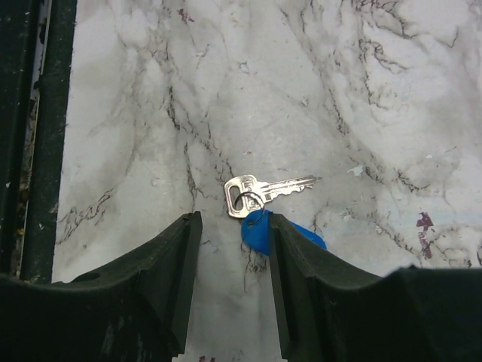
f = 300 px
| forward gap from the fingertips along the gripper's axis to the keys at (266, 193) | 2.3 cm |
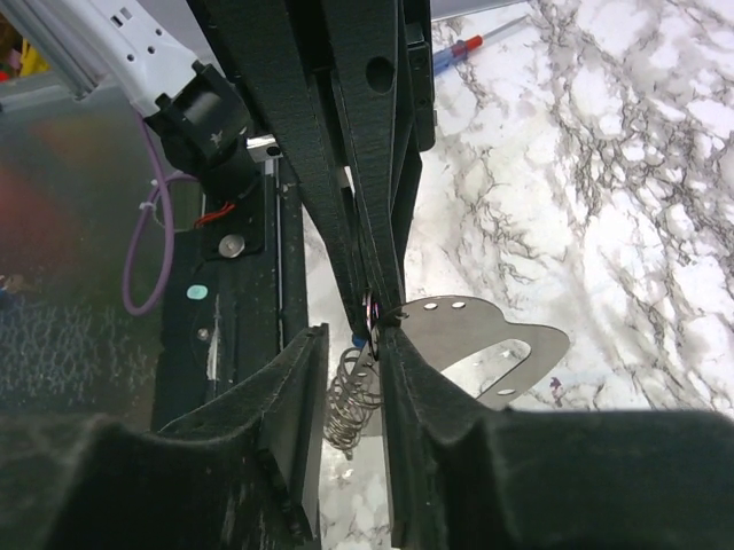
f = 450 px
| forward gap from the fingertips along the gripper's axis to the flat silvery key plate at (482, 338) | 1.8 cm |
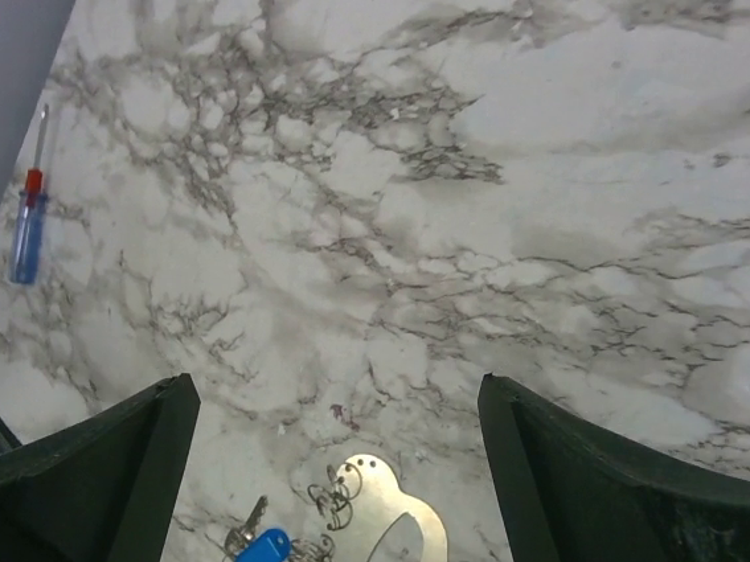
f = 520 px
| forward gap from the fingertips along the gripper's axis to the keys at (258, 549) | 2.5 cm |
